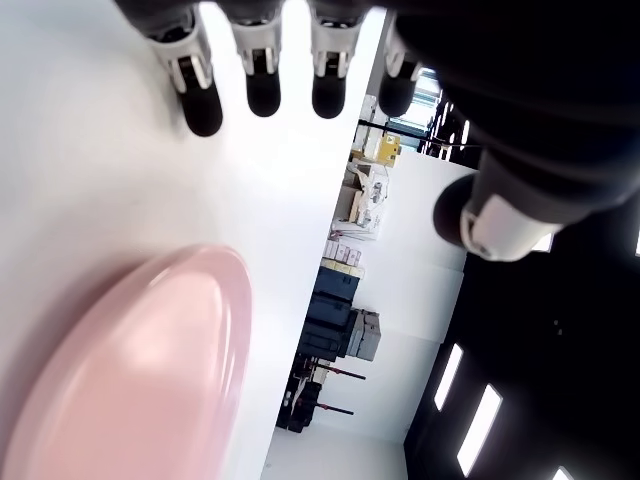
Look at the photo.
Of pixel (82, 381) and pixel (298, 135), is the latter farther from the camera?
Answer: yes
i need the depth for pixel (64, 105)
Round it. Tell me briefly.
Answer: That's 7 cm.
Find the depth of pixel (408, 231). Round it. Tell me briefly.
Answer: 441 cm.
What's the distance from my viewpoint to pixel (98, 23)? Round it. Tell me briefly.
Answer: Depth: 7 cm.
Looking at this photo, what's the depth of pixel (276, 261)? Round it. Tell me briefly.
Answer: I'd estimate 33 cm.
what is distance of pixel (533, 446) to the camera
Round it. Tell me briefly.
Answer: Roughly 240 cm from the viewpoint.
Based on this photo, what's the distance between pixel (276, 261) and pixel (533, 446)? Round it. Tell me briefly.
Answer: roughly 298 cm
